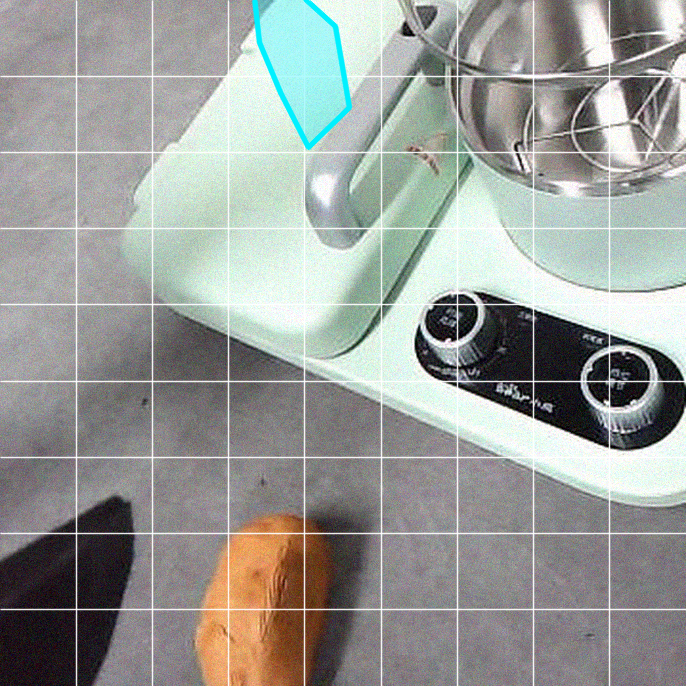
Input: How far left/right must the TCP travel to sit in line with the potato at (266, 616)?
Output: 7 cm left
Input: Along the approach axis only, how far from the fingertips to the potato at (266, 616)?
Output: 22 cm
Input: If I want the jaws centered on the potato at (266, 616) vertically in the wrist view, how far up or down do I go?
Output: 20 cm down
